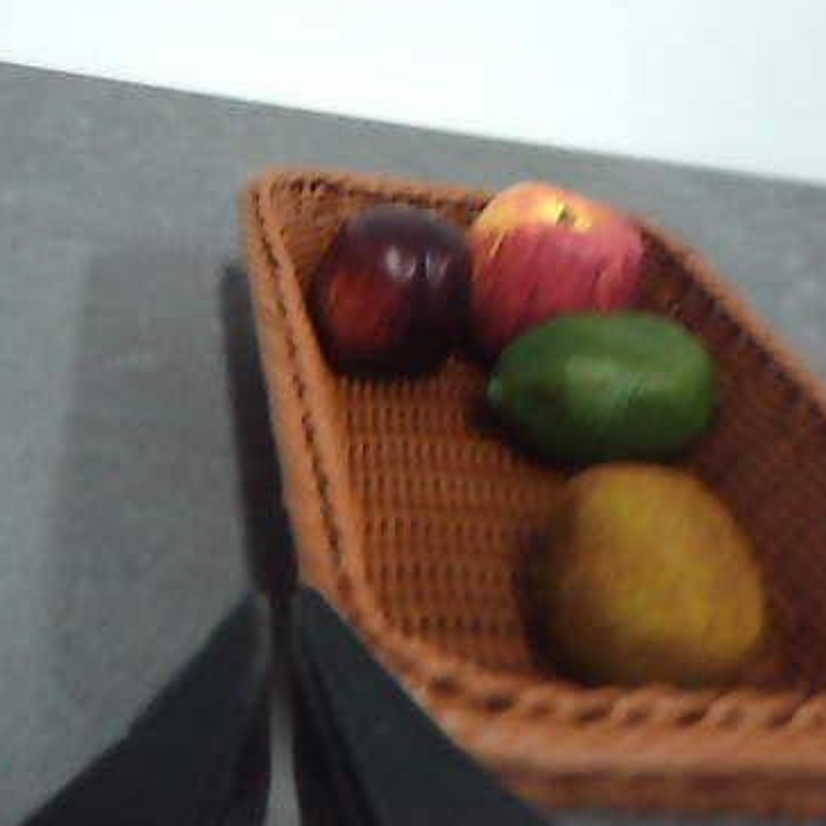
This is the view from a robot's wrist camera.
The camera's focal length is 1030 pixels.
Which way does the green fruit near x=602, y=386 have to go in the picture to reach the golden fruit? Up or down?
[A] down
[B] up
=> [A] down
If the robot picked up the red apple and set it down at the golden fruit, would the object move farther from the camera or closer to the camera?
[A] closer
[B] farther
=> [A] closer
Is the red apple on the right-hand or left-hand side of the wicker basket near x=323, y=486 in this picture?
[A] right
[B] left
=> [A] right
